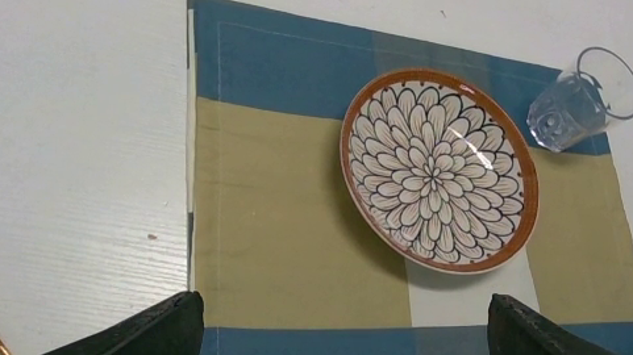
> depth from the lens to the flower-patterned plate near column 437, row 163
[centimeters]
That's 50.5 cm.
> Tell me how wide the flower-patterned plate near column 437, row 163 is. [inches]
Probably around 8.1 in.
